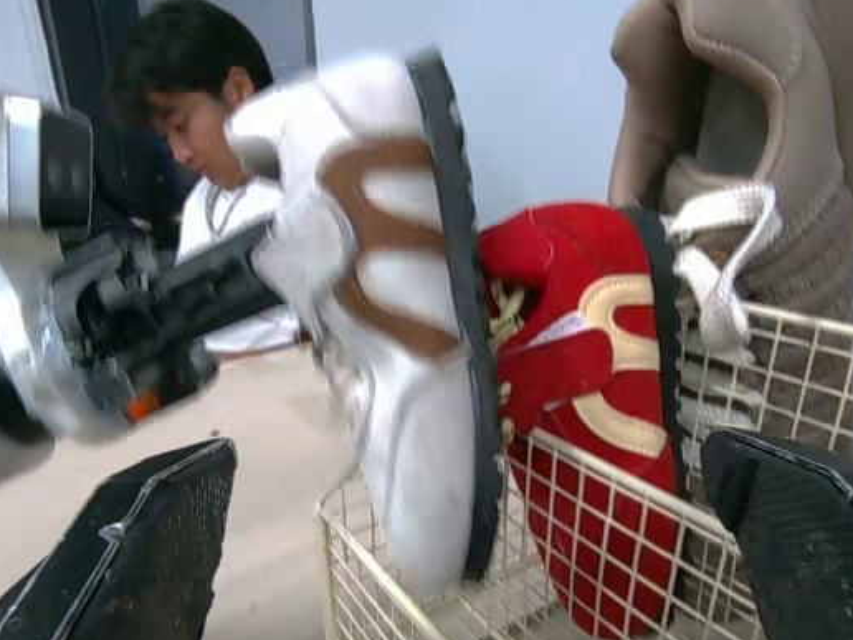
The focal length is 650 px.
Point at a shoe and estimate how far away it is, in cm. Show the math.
Pixel: (369, 252)
Edges: (331, 67), (437, 592)
Apparent size = √((437 − 331)² + (592 − 67)²) = 536 px
Real size ≈ 14.3 cm
Distance from the camera = focal length × real size ÷ apparent size = 650 × 14.3 ÷ 536 = 17.3 cm
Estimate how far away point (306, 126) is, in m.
0.16
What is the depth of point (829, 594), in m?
0.07
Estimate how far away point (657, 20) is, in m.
0.21
